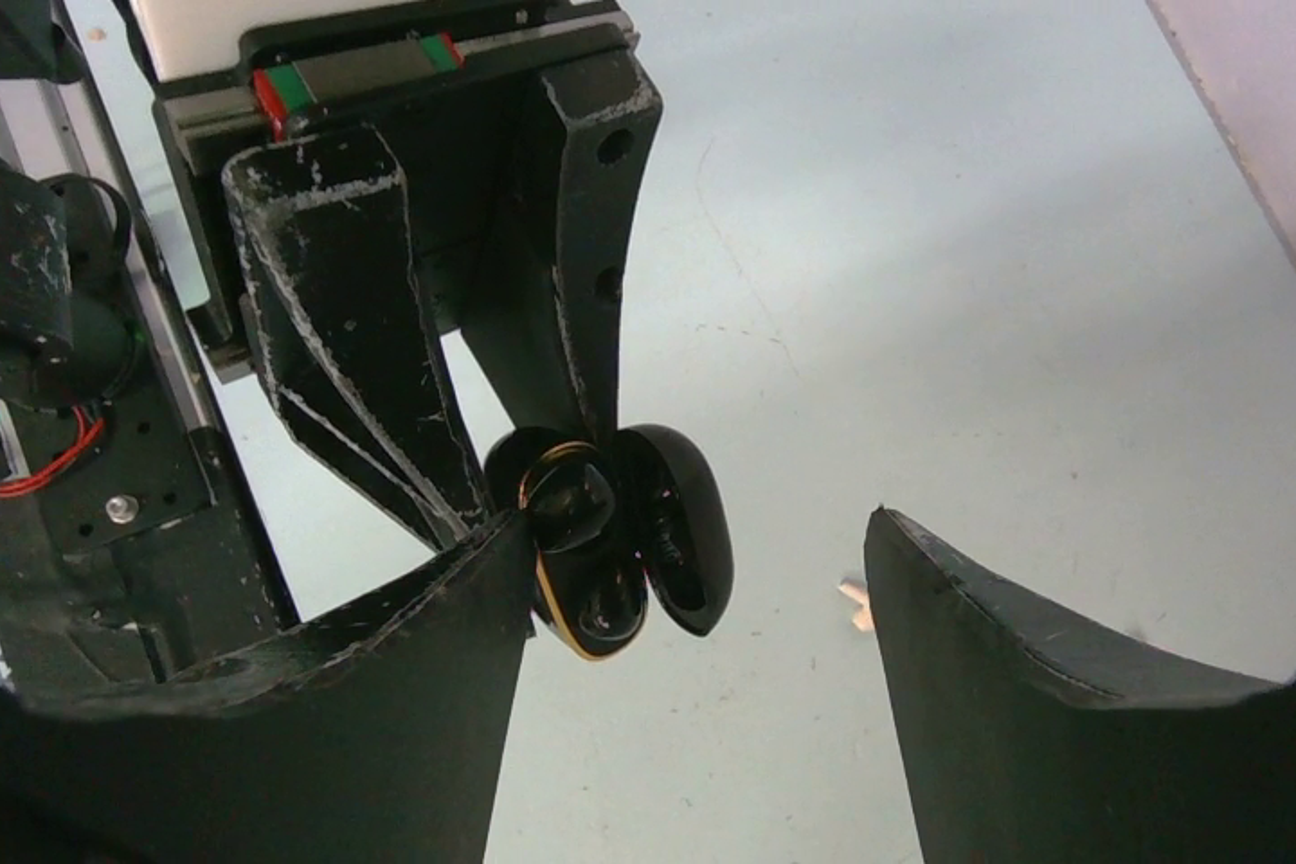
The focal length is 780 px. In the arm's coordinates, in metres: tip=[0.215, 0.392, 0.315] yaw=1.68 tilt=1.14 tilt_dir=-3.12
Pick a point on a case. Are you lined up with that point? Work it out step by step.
Case: at (594, 602)
Where the gripper would land if lowered vertically: (689, 533)
Error right in the picture: about -0.019 m
Error up in the picture: about -0.014 m
Picture right, in the arm's axes = (cos(yaw), sin(yaw)) = (cos(1.68), sin(1.68)) = (-0.109, 0.994)
Picture up, in the arm's axes = (-sin(yaw), cos(yaw)) = (-0.994, -0.109)
Move = error right * picture right + error up * picture up = -0.019 * (-0.109, 0.994) + (-0.014) * (-0.994, -0.109) = (0.016, -0.017) m
New position = tip + move = (0.215, 0.392) + (0.016, -0.017) = (0.231, 0.375) m
Length of the move = sqrt(0.016^2 + (-0.017)^2) = 0.023 m
Lined up (within 0.02 m)? 0.023 >= 0.02, so no
